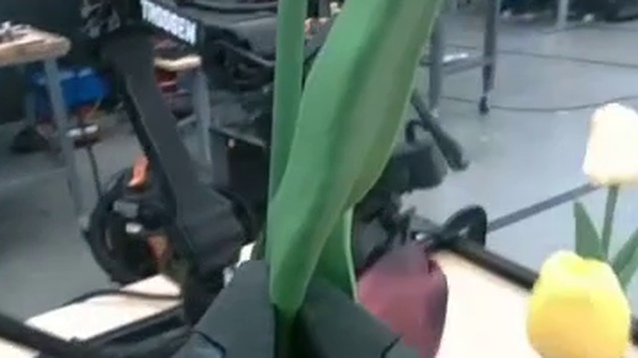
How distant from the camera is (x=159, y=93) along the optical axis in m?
0.626

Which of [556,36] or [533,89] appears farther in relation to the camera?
[556,36]

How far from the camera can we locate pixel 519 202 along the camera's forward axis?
9.656 feet

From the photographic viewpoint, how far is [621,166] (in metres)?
0.360

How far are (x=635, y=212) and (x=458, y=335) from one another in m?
2.439

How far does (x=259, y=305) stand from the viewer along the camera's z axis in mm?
84

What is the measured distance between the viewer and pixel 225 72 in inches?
18.27

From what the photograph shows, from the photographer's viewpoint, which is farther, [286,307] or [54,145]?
[54,145]

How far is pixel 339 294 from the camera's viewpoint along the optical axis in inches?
3.60

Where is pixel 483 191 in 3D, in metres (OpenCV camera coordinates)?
(0.805, 0.064, 3.059)

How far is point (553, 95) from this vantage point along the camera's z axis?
14.539ft

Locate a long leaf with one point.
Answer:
(364, 93)

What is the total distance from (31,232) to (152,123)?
2395 millimetres

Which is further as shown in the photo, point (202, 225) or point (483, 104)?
point (483, 104)

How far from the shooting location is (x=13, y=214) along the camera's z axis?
111.67 inches

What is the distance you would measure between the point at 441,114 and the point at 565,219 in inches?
62.74

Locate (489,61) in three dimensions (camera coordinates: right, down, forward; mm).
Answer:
(1155, -819, 4258)

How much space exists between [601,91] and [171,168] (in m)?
4.368
